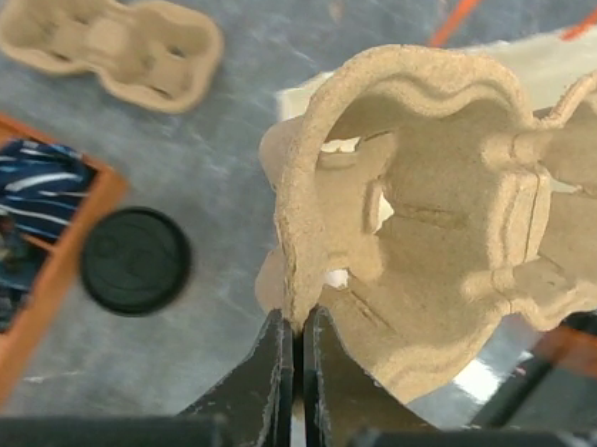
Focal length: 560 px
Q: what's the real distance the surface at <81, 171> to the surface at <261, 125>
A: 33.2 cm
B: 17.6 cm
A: B: 17.6 cm
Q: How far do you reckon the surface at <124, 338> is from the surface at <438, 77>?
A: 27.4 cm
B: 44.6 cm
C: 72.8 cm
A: B: 44.6 cm
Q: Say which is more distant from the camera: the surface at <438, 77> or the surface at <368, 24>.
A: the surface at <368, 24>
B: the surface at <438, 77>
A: A: the surface at <368, 24>
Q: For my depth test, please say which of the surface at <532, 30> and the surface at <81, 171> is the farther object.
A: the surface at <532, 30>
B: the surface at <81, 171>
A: A: the surface at <532, 30>
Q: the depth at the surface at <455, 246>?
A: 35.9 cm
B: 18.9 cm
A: B: 18.9 cm
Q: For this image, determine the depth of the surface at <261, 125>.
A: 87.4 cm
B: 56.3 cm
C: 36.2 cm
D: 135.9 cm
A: B: 56.3 cm
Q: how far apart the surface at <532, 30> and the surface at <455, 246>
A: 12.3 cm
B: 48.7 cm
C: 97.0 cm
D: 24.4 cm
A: B: 48.7 cm
